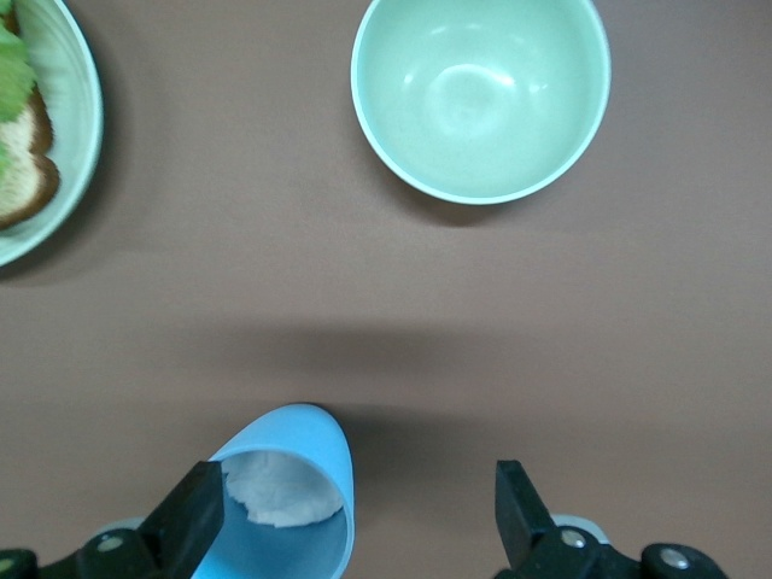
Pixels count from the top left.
Are you pointing at the blue cup seen at (x=247, y=549) closely enough that the miss is under 0.05 metres?

Nope.

Work out where to send the fingers, relative to themselves, to reach the green bowl seen at (x=480, y=97). (Unit: meters) Roughly is fine. Number only. Use signs: + is right and up and forward.

[0.07, 0.17, 0.13]

Is the gripper going to be short of the blue cup seen at (x=247, y=549) even after moving 0.1 metres in the direction it points?

Nope.

